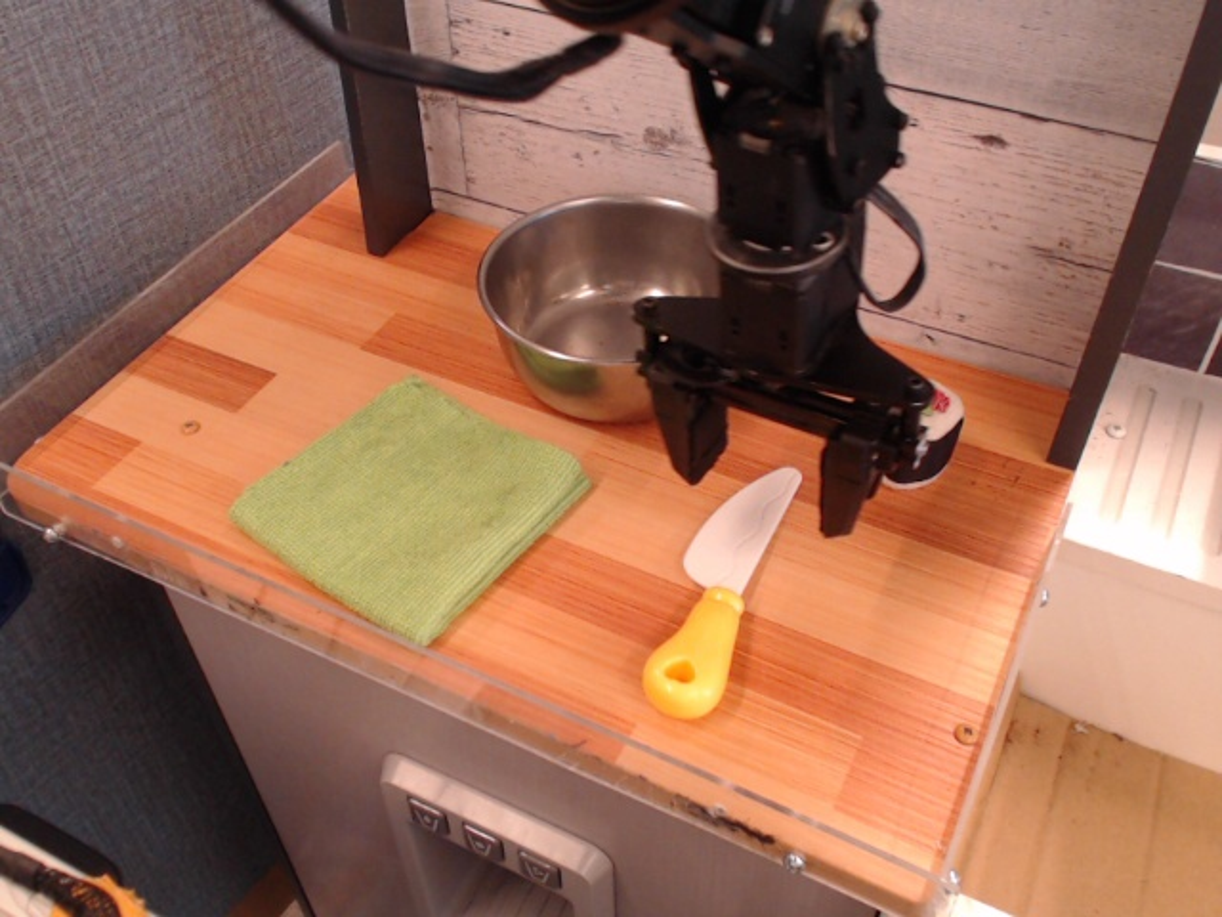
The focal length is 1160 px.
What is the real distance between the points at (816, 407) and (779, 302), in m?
0.047
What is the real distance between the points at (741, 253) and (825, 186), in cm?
2.9
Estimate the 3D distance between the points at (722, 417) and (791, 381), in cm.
6.6
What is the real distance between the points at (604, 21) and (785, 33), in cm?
5.5
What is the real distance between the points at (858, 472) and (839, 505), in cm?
1.9
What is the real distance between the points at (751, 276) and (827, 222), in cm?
2.7
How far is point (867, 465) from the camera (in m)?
0.359
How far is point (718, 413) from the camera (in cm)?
41.6
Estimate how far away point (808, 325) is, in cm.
34.5
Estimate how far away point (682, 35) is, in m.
0.243
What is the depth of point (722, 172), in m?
0.320
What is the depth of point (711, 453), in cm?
42.3
